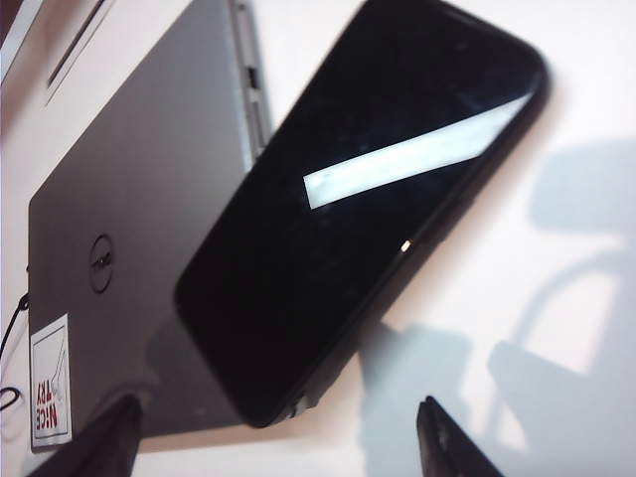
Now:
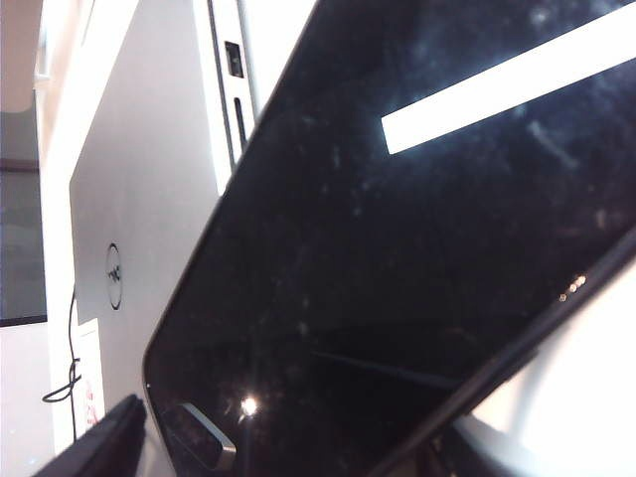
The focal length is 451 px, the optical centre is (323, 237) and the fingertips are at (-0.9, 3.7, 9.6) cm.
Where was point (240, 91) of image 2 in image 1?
[259, 98]
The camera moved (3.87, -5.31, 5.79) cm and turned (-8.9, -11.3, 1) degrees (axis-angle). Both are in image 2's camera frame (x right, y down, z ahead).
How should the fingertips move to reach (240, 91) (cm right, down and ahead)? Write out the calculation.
Match in image 1: (259, 98)
Lens distortion: small
Corrected for the turn = (259, 98) rotated by (8.9, 11.3, -1) degrees = (344, 19)
Disparity in x = 344 - 240 = 104 px
Pixels from centre = 344 - 323 = 21 px
Depth = (focal length * move right - pixels from centre * move ahead) / disparity = (451 * 3.87 - 21 * 5.79) / 104 = (1745.37 - 121.59) / 104 = 1623.78 / 104 = 15.6 cm
Right of the camera = (x - centre x) * depth / focal length = (240 - 323) * 15.6 / 451 = -2.9 cm
Down from the camera = (y - centre y) * depth / focal length = (91 - 237) * 15.6 / 451 = -5.1 cm
From the fingertips = (right, down, depth) - fingertips = (-2.9, -5.1, 15.6) - (-0.9, 3.7, 9.6) = (-2.0, -8.8, 6.0) cm
Between the fingers? no
